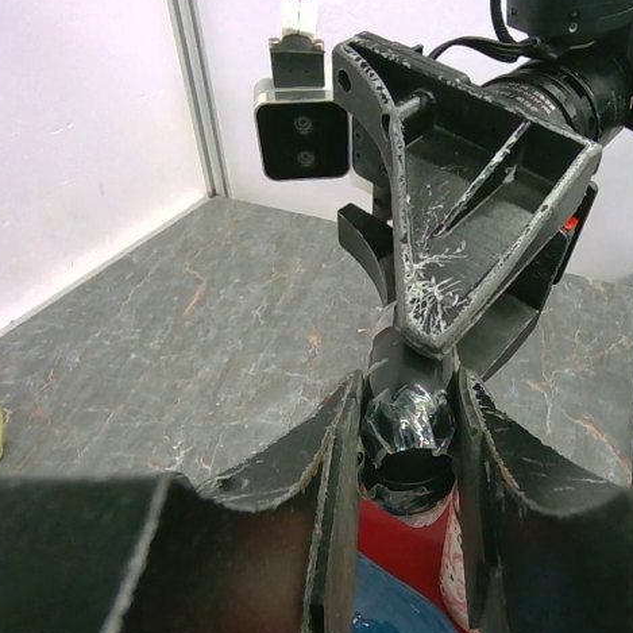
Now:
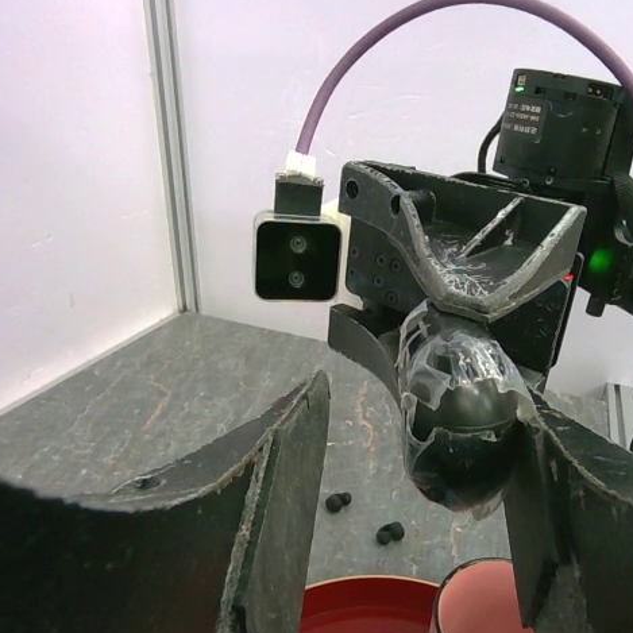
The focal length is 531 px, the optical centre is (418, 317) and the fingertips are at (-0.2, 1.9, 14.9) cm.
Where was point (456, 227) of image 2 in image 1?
[459, 141]
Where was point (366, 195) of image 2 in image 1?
[358, 94]
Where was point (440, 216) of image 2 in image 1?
[442, 123]
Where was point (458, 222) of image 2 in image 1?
[461, 132]
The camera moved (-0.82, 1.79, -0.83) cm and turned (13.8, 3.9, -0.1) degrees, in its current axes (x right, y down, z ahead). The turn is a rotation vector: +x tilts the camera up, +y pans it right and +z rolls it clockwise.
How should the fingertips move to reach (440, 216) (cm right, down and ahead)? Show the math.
Same point in image 1: (442, 123)
Lens distortion: small
With the camera's turn undone = (442, 123) rotated by (-13.8, -3.9, 0.1) degrees = (406, 259)
Parallax in y = 259 - 216 = 43 px
Pixels from centre = 259 - 317 = -58 px
Depth = (focal length * move down - pixels from centre * move ahead) / parallax = (531 * 1.79 - (-58) * (-0.83)) / 43 = (950.49 - 48.14) / 43 = 902.35 / 43 = 21.0 cm
Right of the camera = (x - centre x) * depth / focal length = (440 - 418) * 21.0 / 531 = 0.9 cm
Down from the camera = (y - centre y) * depth / focal length = (216 - 317) * 21.0 / 531 = -4.0 cm
From the fingertips = (right, down, depth) - fingertips = (0.9, -4.0, 21.0) - (-0.2, 1.9, 14.9) = (1.1, -5.9, 6.1) cm
Between the fingers? no
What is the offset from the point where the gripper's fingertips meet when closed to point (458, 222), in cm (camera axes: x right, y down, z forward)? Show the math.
Same point in image 1: (461, 132)
Lens distortion: small
With the camera's turn undone = (461, 132) rotated by (-13.8, -3.9, 0.1) degrees = (424, 267)
Parallax in y = 267 - 222 = 45 px
Pixels from centre = 267 - 317 = -50 px
Depth = (focal length * move down - pixels from centre * move ahead) / parallax = (531 * 1.79 - (-50) * (-0.83)) / 45 = (950.49 - 41.5) / 45 = 908.99 / 45 = 20.2 cm
Right of the camera = (x - centre x) * depth / focal length = (458 - 418) * 20.2 / 531 = 1.5 cm
Down from the camera = (y - centre y) * depth / focal length = (222 - 317) * 20.2 / 531 = -3.6 cm
From the fingertips = (right, down, depth) - fingertips = (1.5, -3.6, 20.2) - (-0.2, 1.9, 14.9) = (1.7, -5.5, 5.3) cm
Between the fingers? no
